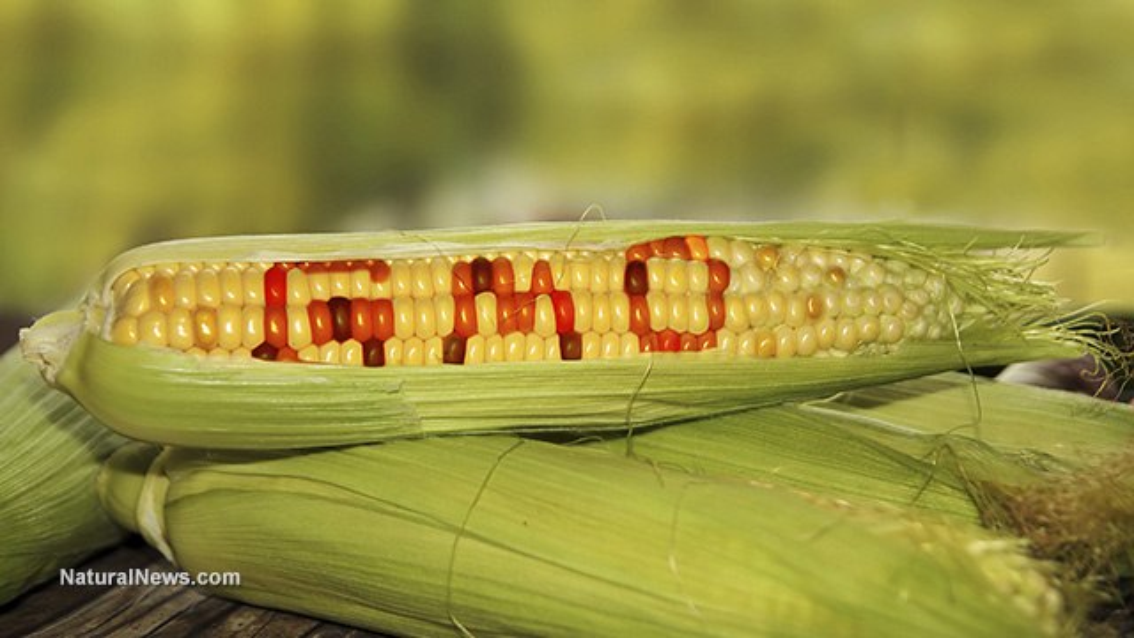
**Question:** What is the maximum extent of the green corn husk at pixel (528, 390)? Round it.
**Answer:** 21 centimetres

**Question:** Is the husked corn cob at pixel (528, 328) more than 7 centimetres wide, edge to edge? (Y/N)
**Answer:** N

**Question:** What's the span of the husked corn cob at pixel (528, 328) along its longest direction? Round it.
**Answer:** 22 centimetres

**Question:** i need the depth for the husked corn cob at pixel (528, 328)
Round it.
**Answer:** 26 centimetres

